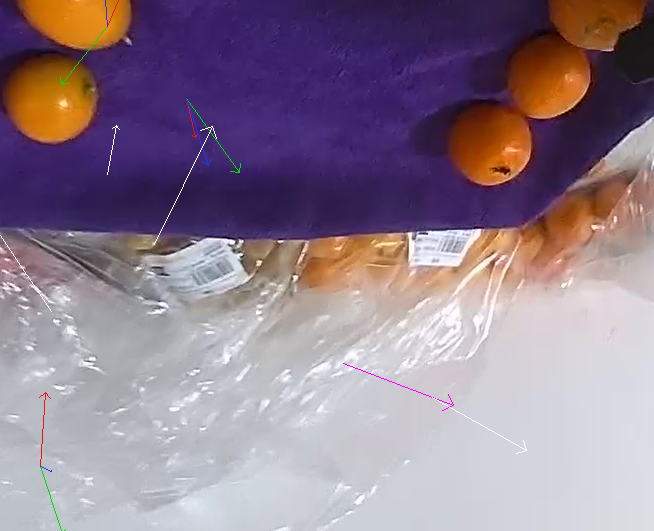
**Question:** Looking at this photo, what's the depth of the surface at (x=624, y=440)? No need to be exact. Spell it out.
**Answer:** Five hundred six millimetres

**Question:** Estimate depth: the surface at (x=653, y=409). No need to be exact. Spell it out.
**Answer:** Five hundred twenty-six millimetres

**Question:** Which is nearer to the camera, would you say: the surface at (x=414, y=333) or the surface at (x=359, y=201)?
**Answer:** The surface at (x=359, y=201)

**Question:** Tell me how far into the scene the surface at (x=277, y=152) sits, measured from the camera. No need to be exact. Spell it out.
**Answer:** Two hundred eighty-nine millimetres

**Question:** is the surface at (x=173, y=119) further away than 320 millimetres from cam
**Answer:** No

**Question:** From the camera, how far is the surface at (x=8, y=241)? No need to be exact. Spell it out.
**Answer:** Two hundred eighty-four millimetres

